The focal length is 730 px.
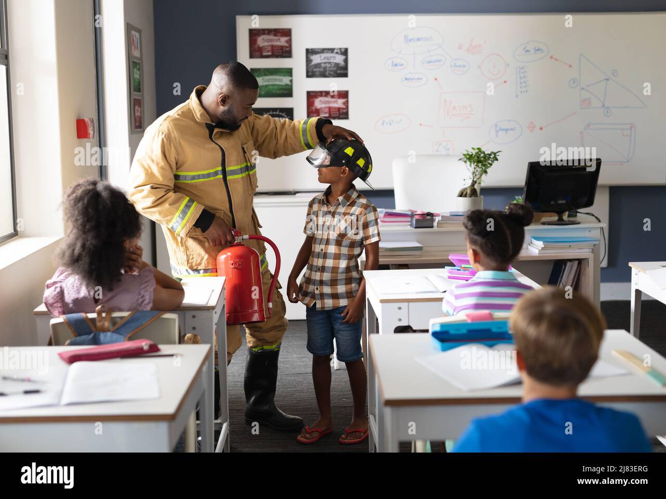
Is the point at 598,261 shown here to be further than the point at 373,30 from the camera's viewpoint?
No

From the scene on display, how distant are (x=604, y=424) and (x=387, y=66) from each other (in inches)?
168

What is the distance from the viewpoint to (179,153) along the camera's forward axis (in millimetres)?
2857

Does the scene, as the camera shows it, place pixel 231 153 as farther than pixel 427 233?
No

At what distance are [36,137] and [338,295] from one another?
4.83 feet

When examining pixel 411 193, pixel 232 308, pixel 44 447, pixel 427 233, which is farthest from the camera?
pixel 411 193

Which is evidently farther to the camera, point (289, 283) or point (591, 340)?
point (289, 283)

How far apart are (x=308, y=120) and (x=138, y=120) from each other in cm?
187

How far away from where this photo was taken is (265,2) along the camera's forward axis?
5.22 m

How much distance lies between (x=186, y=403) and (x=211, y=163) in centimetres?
145

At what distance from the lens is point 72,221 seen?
213 centimetres

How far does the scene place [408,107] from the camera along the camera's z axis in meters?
5.28

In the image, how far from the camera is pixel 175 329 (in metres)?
2.10

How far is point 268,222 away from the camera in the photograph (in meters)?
4.94

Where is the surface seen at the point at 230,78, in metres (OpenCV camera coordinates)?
(-0.40, -0.66, 2.82)

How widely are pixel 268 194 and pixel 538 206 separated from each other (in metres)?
2.02

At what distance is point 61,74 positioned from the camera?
3.22 m

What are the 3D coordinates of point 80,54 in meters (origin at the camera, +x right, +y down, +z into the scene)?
(-1.23, -0.95, 3.58)

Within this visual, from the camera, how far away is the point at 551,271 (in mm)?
4232

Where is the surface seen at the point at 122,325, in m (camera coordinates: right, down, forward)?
(-0.59, 0.22, 2.06)

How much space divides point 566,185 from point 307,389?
1.84 meters

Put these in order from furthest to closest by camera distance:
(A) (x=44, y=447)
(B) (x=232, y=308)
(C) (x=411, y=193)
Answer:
(C) (x=411, y=193)
(B) (x=232, y=308)
(A) (x=44, y=447)

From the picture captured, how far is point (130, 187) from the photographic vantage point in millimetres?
2878
